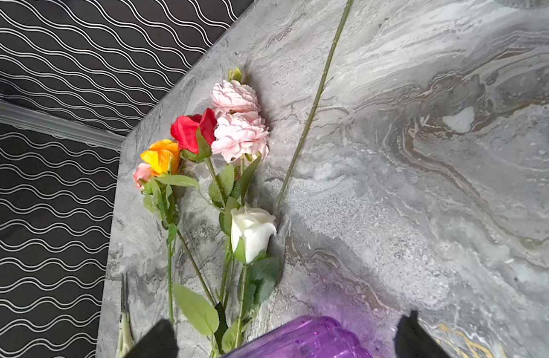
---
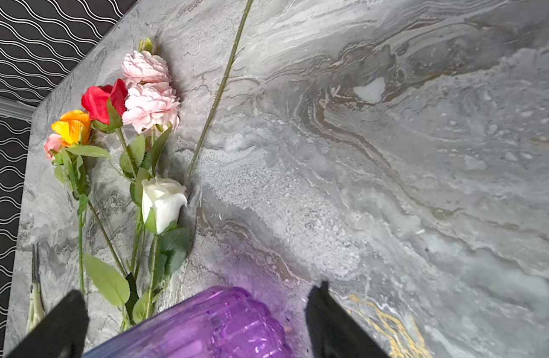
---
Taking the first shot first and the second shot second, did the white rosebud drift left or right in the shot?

Left.

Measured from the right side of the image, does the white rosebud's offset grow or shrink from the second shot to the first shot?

Shrink.

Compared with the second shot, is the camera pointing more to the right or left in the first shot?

Left.

